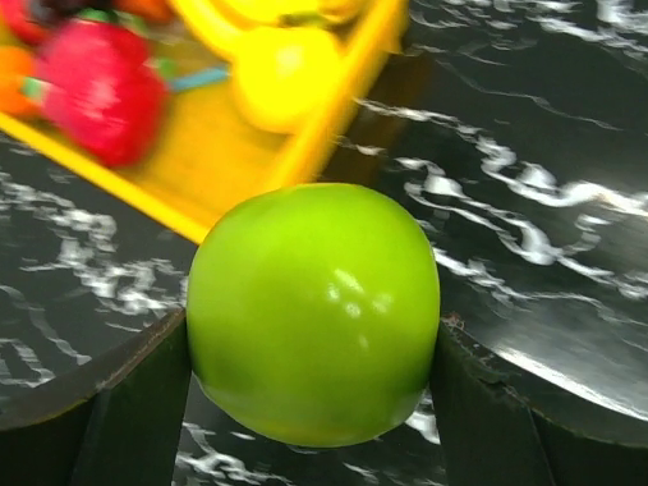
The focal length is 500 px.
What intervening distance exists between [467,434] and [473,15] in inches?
14.17

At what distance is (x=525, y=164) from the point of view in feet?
1.121

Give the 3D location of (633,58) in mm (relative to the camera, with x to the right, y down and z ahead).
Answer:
(210, -125, 343)

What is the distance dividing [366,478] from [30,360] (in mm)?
293

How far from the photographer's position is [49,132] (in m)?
0.428

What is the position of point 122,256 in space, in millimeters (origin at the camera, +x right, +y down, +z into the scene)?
(-168, 11, 411)

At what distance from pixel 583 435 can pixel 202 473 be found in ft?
1.063

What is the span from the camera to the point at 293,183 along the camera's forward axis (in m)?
0.332

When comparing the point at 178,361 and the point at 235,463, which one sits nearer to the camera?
the point at 178,361

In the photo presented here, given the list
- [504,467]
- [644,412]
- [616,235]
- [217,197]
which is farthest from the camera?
[217,197]

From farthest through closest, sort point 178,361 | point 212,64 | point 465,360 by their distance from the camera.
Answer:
point 212,64
point 178,361
point 465,360

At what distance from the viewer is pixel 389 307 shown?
0.397 ft

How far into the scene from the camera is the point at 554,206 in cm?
32.8

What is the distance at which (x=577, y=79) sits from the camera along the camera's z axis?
35.0 cm

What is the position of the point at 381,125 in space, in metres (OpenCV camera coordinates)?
(0.043, -0.088, 0.380)

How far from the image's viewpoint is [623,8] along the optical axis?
1.167 feet

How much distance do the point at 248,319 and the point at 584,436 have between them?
0.253ft

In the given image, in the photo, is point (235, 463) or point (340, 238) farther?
point (235, 463)

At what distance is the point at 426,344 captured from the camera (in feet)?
0.425

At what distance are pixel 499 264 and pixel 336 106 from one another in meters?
0.150

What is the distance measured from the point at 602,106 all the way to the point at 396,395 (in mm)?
302

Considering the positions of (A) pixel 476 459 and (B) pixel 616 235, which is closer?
(A) pixel 476 459

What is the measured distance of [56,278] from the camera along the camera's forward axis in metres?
0.422
